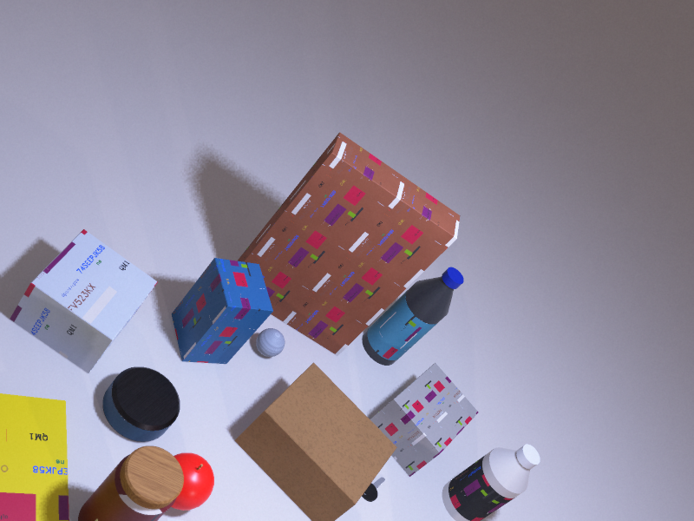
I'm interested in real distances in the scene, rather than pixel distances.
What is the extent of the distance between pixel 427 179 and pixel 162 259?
0.723m

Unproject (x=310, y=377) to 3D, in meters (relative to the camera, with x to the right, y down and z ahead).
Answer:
(-0.046, 0.150, 1.120)

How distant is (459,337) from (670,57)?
251.1cm

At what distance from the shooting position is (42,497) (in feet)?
2.910

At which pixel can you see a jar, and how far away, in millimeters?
(136,488), 828 millimeters

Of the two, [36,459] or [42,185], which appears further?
[42,185]

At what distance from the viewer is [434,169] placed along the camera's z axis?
1.817 metres

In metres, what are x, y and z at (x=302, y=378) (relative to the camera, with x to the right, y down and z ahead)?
(-0.057, 0.150, 1.111)

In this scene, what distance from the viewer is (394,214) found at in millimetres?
1120

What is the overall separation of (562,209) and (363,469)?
1158 millimetres

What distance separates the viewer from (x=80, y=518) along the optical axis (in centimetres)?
89.7

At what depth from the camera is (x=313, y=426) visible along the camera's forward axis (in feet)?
3.510

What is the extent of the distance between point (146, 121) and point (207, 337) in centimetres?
45.2

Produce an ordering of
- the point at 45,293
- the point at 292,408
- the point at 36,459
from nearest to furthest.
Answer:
the point at 36,459
the point at 45,293
the point at 292,408

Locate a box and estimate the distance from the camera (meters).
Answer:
(348,244), 1.163 meters

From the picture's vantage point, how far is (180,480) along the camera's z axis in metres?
0.861

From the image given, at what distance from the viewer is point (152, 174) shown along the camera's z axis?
1307mm

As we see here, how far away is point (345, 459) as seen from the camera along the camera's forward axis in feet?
3.499

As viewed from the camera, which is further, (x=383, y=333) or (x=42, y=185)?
(x=383, y=333)
